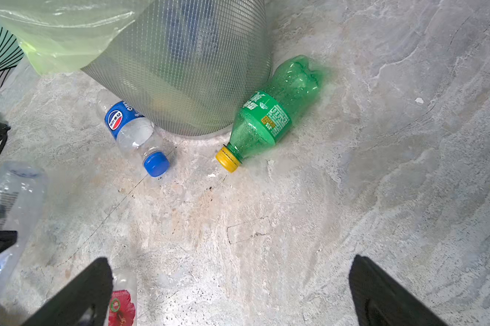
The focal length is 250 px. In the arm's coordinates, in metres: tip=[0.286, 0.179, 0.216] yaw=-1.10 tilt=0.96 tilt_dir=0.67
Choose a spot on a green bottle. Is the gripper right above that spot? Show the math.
Green bottle: pixel (279, 102)
Going straight down, the gripper lands at: (278, 266)
Error right in the picture ~ 0.022 m
Error up in the picture ~ 0.165 m
Picture right, in the arm's axes = (cos(yaw), sin(yaw)) = (cos(-1.10), sin(-1.10)) = (0.454, -0.891)
Picture up, in the arm's axes = (-sin(yaw), cos(yaw)) = (0.891, 0.454)
Move = error right * picture right + error up * picture up = 0.022 * (0.454, -0.891) + 0.165 * (0.891, 0.454) = (0.157, 0.055) m
Target = tip + move = (0.286, 0.179) + (0.157, 0.055) = (0.443, 0.234) m
Length of the move = sqrt(0.157**2 + 0.055**2) = 0.166 m
Lined up (within 0.02 m)? 0.166 >= 0.02, so no
